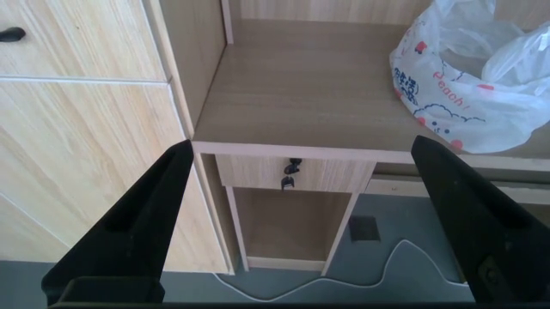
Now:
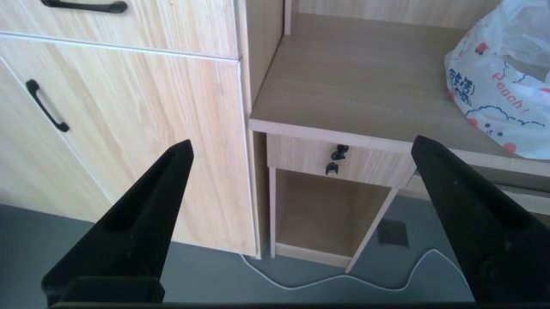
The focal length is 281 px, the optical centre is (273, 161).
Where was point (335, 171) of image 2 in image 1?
[291, 184]
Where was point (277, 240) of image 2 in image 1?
[248, 254]
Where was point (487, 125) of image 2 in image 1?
[434, 123]
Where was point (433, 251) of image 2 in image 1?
[404, 241]
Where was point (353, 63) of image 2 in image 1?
[300, 69]
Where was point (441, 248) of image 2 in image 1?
[410, 237]
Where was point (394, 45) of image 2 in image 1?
[340, 46]
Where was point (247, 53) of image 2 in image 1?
[176, 74]
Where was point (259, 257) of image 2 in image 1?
[232, 273]
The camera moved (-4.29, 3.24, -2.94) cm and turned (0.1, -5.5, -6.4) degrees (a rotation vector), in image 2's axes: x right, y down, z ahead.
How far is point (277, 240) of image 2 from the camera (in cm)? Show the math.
In image 1: (248, 254)
Lens distortion: small
Without the rotation = (248, 254) rotated by (-0.1, 5.5, 6.4) degrees = (265, 252)
Disparity in x = 265 - 277 = -12 px
Pixels from centre = 265 - 273 = -8 px
Depth = (focal length * move right - pixels from centre * move ahead) / disparity = (281 * (-4.29) - (-8) * (-2.94)) / (-12) = (-1205.49 - 23.52) / (-12) = -1229.01 / (-12) = 102.4 cm
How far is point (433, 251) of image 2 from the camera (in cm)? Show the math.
In image 1: (404, 241)
Lens distortion: small
Without the rotation = (404, 241) rotated by (-0.1, 5.5, 6.4) degrees = (428, 262)
Disparity in y = 262 - 251 = 11 px
Pixels from centre = 262 - 161 = 101 px
Depth = (focal length * move down - pixels from centre * move ahead) / disparity = (281 * 3.24 - 101 * (-2.94)) / 11 = (910.44 - (-296.94)) / 11 = 1207.38 / 11 = 109.8 cm
